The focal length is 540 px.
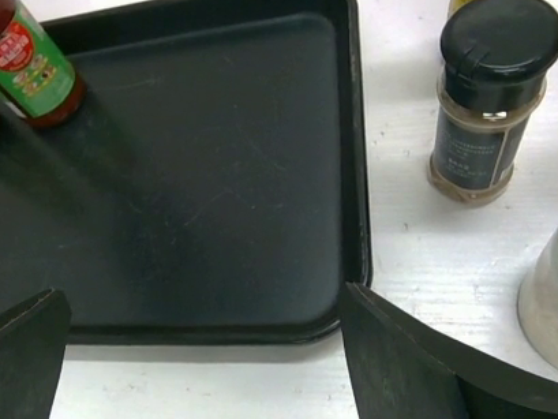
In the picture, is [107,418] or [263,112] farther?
[263,112]

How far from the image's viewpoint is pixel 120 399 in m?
0.278

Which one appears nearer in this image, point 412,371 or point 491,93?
point 412,371

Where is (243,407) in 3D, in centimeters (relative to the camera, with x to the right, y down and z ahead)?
(-1.8, 9.9, 26.5)

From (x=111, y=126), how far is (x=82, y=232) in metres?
0.079

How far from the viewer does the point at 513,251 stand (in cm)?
27.4

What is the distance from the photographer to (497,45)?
0.203 metres

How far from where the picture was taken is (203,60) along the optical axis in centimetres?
36.8

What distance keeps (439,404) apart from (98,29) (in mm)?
372

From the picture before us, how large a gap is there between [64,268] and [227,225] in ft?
0.347

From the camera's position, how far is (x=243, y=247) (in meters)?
0.301

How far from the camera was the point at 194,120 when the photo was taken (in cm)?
34.8

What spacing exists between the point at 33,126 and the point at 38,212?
71 millimetres

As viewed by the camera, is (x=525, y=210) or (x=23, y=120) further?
(x=23, y=120)

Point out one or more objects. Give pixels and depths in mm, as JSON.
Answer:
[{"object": "black tray", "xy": [193, 171], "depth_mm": 331}, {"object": "black-capped jar", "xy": [494, 89], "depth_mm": 209}, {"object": "green bottle", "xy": [7, 41], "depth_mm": 303}]

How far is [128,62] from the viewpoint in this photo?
383 mm

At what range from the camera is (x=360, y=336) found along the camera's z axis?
0.130 metres

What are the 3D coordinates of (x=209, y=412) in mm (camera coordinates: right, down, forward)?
(-36, 103, 267)
